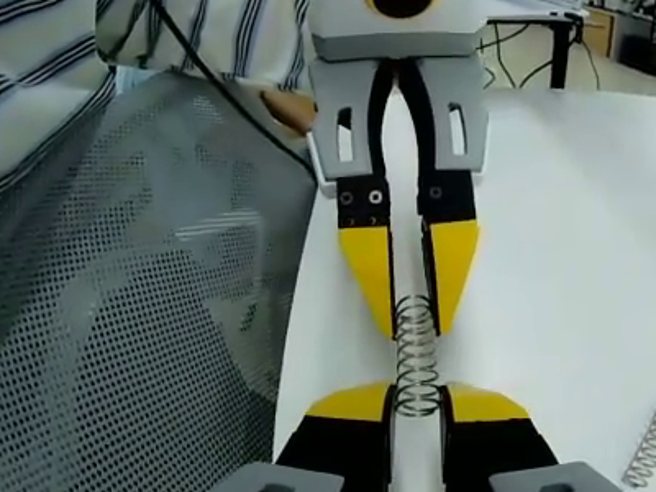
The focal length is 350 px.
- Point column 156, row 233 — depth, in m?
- 0.211 m.
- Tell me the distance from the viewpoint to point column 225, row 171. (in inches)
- 10.8 in.
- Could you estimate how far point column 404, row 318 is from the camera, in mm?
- 142 mm.
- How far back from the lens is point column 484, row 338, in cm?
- 18.4 cm.
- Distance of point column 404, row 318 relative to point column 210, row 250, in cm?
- 15.9 cm.
